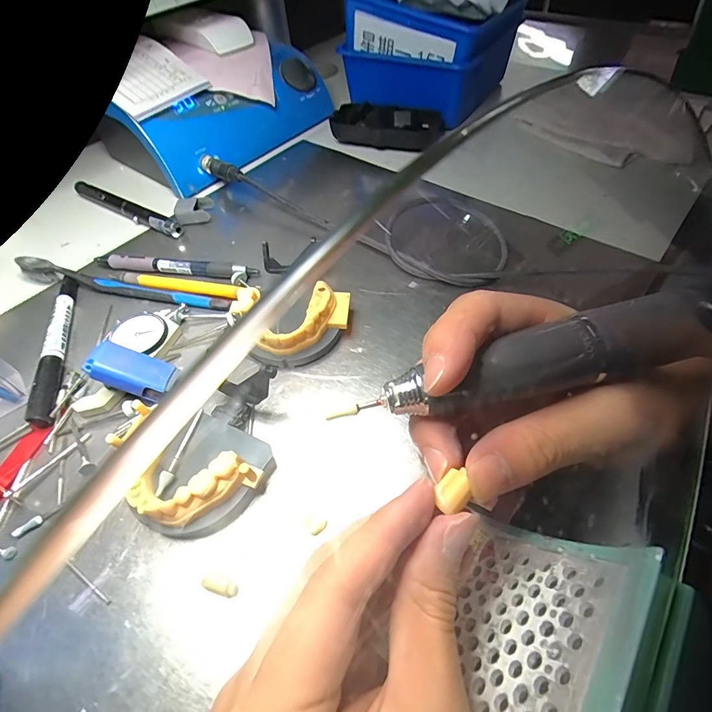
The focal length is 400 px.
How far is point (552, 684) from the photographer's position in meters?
0.114

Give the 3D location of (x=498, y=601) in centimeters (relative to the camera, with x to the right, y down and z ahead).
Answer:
(5.3, 9.1, 14.8)

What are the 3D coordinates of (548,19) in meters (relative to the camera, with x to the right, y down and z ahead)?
(0.433, -0.756, 0.892)

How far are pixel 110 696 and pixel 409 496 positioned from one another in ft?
0.498

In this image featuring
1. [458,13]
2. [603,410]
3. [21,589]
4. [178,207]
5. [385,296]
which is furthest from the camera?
[458,13]

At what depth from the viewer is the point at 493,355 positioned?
0.458ft

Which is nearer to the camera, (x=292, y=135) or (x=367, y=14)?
(x=367, y=14)

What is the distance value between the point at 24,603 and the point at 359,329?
22.1 centimetres

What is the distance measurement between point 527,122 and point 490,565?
389 millimetres

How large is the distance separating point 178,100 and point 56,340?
0.805 feet

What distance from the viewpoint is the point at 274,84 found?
0.411 meters

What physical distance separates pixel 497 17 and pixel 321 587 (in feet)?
1.700

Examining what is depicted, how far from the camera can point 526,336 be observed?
0.144 meters

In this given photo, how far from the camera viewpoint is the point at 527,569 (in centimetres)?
15.0

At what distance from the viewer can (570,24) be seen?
86.2 cm

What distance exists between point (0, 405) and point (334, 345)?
0.704 ft

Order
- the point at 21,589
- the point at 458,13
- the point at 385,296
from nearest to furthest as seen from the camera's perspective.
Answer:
1. the point at 21,589
2. the point at 385,296
3. the point at 458,13

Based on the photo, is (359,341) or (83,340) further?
(83,340)

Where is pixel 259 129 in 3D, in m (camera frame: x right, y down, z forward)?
(-0.100, -0.235, 0.412)

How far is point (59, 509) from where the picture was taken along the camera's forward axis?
209mm

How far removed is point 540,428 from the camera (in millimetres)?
139

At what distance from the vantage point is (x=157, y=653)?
168 millimetres

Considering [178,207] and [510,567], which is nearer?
[510,567]
